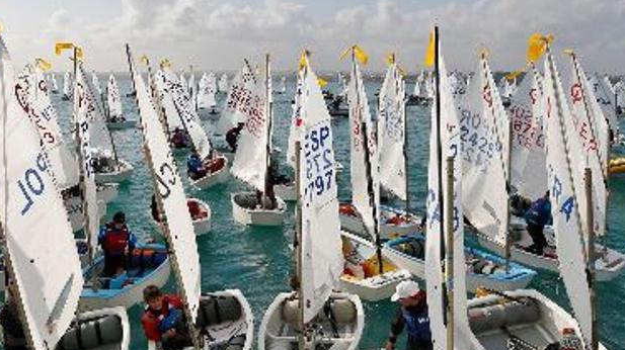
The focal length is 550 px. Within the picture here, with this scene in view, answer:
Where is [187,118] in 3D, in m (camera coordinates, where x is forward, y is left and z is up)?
(36.86, 8.53, 3.78)

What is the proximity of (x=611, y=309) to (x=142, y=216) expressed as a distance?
21854 mm

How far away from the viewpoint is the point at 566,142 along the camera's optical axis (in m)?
12.8

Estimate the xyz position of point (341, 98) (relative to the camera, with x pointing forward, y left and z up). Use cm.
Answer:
(7836, -382, 1065)

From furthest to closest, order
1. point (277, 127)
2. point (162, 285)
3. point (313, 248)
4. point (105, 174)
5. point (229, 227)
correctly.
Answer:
point (277, 127), point (105, 174), point (229, 227), point (162, 285), point (313, 248)

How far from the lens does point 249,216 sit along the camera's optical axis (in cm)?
2636

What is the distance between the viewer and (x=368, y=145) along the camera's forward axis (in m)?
20.6

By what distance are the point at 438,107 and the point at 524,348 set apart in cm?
862

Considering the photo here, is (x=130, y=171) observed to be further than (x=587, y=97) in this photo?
Yes

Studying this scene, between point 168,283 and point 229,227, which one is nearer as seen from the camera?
point 168,283

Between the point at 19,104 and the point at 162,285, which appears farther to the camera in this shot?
the point at 162,285

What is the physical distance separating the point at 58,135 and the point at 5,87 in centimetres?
1586

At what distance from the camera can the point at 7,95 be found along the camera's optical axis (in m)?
10.5

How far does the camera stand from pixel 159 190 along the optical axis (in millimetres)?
12105

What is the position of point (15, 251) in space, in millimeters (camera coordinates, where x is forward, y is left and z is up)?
(9858, 5579, -1436)

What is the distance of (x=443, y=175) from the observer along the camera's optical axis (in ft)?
26.3

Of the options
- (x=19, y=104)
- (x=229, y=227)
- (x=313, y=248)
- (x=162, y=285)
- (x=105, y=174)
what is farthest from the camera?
(x=105, y=174)

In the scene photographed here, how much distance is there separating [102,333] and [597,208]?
15.6 metres

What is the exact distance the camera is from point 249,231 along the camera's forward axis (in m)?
26.3

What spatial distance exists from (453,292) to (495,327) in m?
8.59

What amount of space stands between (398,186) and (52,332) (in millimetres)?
16695

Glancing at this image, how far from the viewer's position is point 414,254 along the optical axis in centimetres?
1971

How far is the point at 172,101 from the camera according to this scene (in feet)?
131
